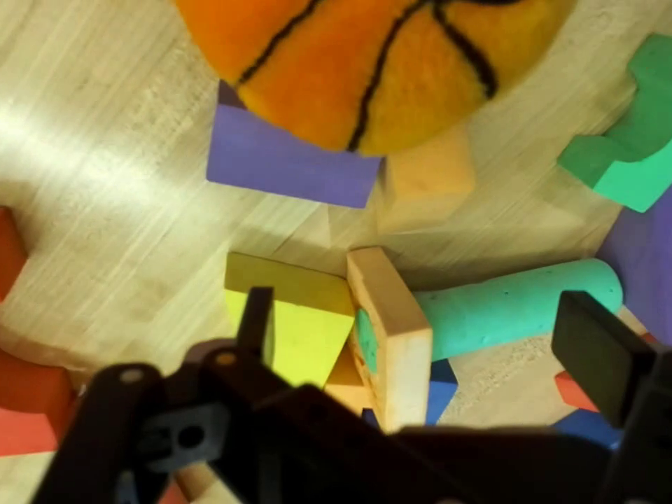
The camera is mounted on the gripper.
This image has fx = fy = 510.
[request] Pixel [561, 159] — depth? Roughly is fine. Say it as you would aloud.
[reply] twenty-nine centimetres
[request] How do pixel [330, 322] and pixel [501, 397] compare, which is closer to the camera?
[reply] pixel [330, 322]
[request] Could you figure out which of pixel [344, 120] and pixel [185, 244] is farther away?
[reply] pixel [185, 244]
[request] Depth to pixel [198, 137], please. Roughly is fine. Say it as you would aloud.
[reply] twenty-six centimetres
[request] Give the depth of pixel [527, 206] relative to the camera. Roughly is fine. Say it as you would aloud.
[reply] thirty centimetres
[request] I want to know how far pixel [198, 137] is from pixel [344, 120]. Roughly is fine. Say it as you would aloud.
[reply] twelve centimetres
